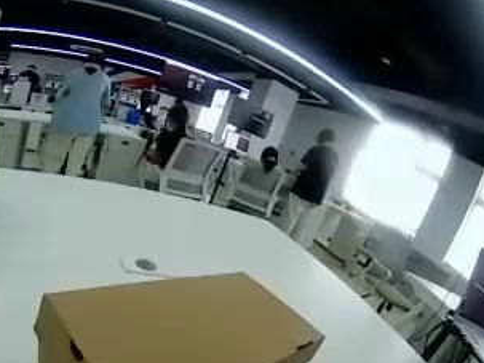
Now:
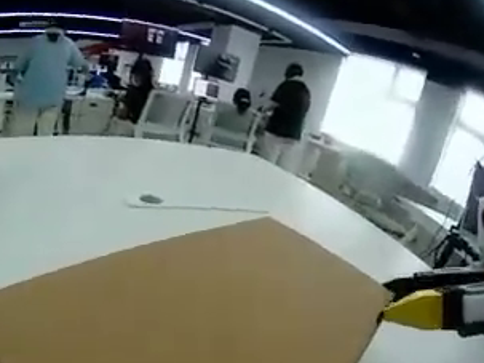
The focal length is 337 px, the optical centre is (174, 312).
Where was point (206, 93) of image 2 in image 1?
[237, 146]
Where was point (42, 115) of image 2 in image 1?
[75, 144]
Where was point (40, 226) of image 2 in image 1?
[40, 275]
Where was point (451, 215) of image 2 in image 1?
[460, 292]
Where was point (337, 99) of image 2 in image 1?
[364, 166]
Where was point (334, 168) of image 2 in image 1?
[351, 235]
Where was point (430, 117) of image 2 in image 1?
[452, 192]
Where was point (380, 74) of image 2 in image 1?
[409, 144]
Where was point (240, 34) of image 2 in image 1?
[279, 90]
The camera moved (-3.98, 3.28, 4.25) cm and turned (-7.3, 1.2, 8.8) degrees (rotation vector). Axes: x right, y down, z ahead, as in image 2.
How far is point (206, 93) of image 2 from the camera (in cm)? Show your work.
Match in image 1: (237, 146)
Lens distortion: too large to triangulate
Depth by eye: about 300.5 cm
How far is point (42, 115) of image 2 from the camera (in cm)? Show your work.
Match in image 1: (75, 144)
Lens distortion: too large to triangulate
Depth by eye: about 220.7 cm
